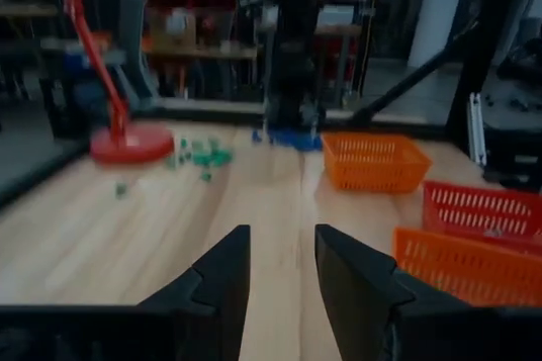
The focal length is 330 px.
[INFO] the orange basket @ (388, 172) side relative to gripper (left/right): right
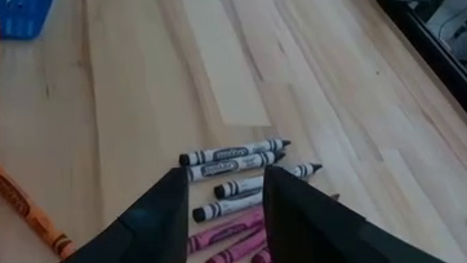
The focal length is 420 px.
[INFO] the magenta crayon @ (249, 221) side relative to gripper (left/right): right
